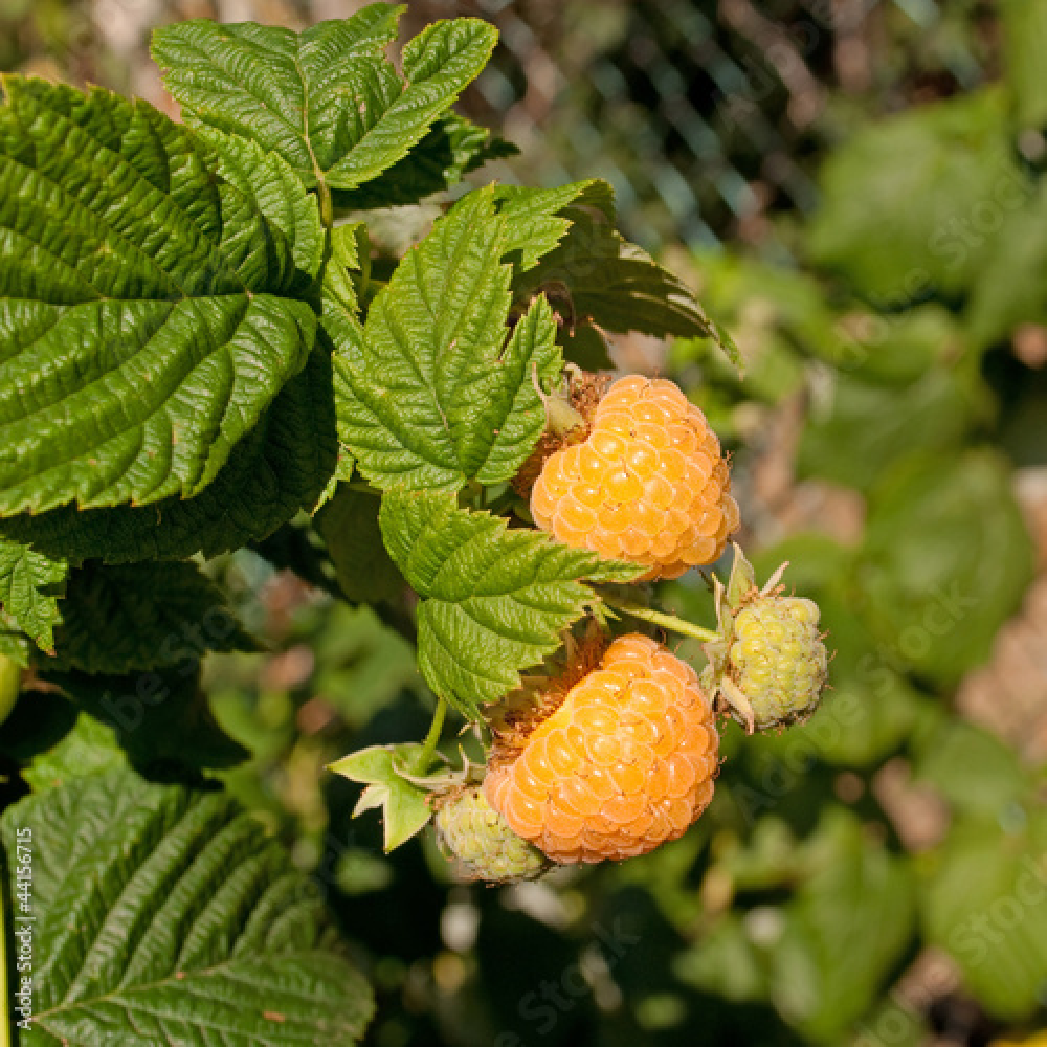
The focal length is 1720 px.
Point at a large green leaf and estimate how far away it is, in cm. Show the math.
Position in the image: (321, 84)
Edge pixels: (166, 84), (459, 88)
Span in pixels = √((459 - 166)² + (88 - 84)²) = 293 px
Real span ≈ 3.0 cm
Distance from the camera = focal length × real span / span in pixels = 1720 × 3.0 / 293 = 17.6 cm
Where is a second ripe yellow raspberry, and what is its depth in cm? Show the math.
Position in the image: (641, 482)
Edge pixels: (549, 457), (736, 509)
Span in pixels = √((736 - 549)² + (509 - 457)²) = 194 px
Real span ≈ 1.8 cm
Distance from the camera = focal length × real span / span in pixels = 1720 × 1.8 / 194 = 16.0 cm
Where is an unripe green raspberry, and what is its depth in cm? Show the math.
Position in the image: (765, 652)
Edge pixels: (736, 545), (777, 725)
Span in pixels = √((777 - 736)² + (725 - 545)²) = 185 px
Real span ≈ 1.8 cm
Distance from the camera = focal length × real span / span in pixels = 1720 × 1.8 / 185 = 16.7 cm
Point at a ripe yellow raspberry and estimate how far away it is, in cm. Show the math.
Position in the image: (612, 761)
Edge pixels: (522, 836), (698, 685)
Span in pixels = √((698 - 522)² + (836 - 685)²) = 232 px
Real span ≈ 2.2 cm
Distance from the camera = focal length × real span / span in pixels = 1720 × 2.2 / 232 = 16.3 cm
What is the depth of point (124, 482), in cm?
14.9
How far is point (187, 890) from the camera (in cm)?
20.0
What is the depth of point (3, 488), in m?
0.144
